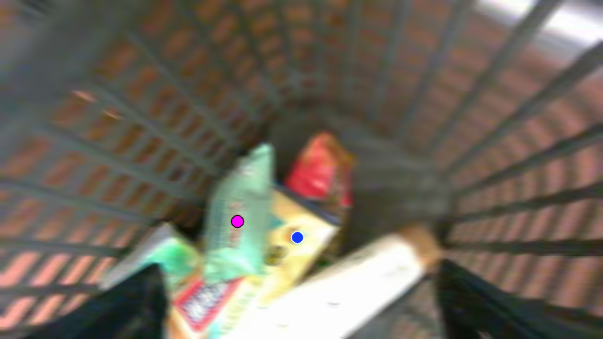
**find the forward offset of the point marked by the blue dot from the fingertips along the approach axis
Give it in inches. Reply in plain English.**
Approximately 6.5 inches.

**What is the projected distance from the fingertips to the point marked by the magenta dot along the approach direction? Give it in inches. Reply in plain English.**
6.3 inches along the approach axis.

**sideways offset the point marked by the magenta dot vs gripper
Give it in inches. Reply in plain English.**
Around 2.3 inches to the left.

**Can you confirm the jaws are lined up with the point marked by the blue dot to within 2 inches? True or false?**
False

